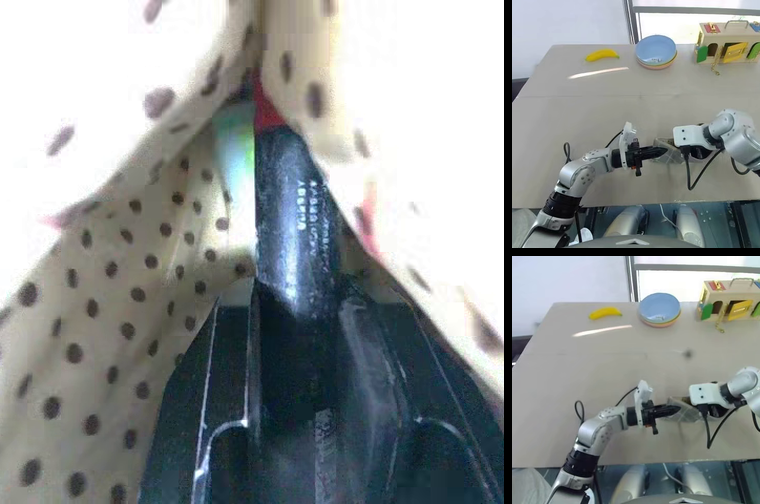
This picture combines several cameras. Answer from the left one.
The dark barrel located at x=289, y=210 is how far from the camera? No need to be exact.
Depth: 8 centimeters.
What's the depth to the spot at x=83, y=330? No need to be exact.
The depth is 8 centimeters.
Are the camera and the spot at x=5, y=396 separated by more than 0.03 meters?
yes
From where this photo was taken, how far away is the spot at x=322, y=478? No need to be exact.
Maybe 8 centimeters.
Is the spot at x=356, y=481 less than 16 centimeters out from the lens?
yes
